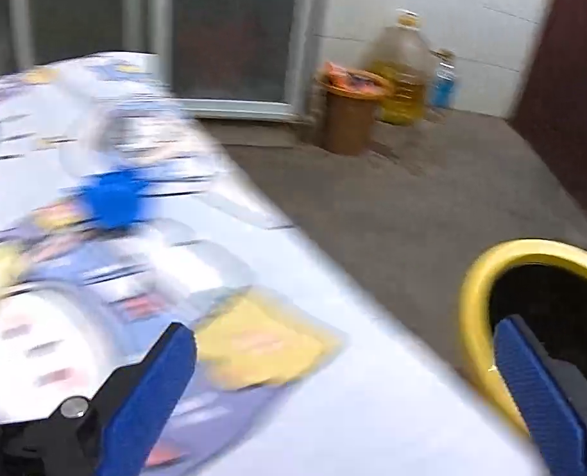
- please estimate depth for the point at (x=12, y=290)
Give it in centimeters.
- about 24.1cm
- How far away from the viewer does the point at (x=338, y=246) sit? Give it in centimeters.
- about 108.6cm
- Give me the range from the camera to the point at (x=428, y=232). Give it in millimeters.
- about 1159mm
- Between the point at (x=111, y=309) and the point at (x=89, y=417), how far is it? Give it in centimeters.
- about 19.3cm
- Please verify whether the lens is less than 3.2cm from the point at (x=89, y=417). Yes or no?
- no
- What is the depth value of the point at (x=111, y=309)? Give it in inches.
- about 9.6in
